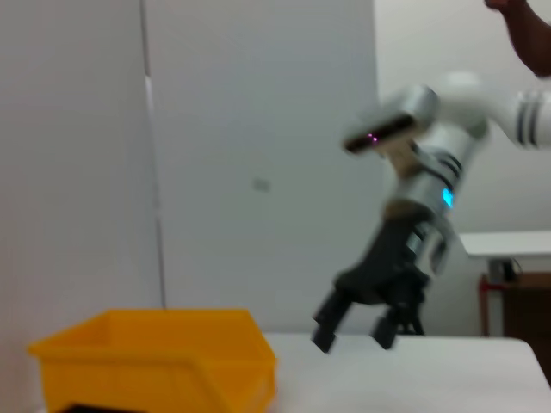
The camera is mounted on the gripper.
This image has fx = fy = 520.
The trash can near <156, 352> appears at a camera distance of 48.6 centimeters.
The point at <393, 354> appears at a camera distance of 76.7 centimeters.
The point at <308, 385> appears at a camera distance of 68.0 centimeters.
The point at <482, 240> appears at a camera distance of 226.4 centimeters.
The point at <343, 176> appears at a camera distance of 87.6 centimeters.
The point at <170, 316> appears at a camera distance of 62.5 centimeters.
